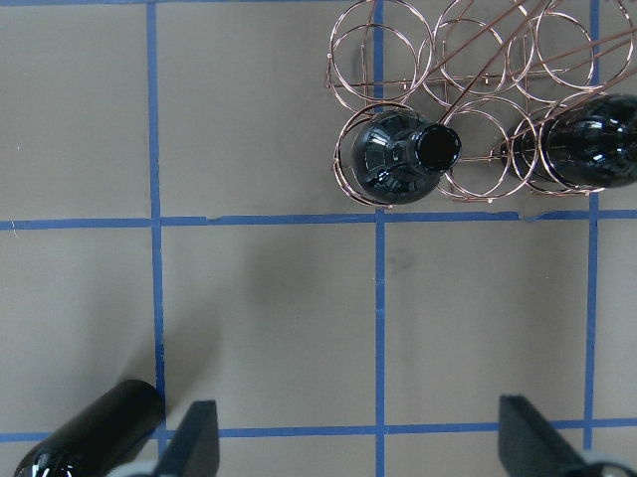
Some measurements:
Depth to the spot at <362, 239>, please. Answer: Around 50.5 centimetres
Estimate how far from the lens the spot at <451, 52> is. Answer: Around 49.6 centimetres
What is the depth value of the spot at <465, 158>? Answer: Around 49.8 centimetres
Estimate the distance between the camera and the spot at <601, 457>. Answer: Around 52.6 centimetres
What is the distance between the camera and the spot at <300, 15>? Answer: Around 48.8 centimetres
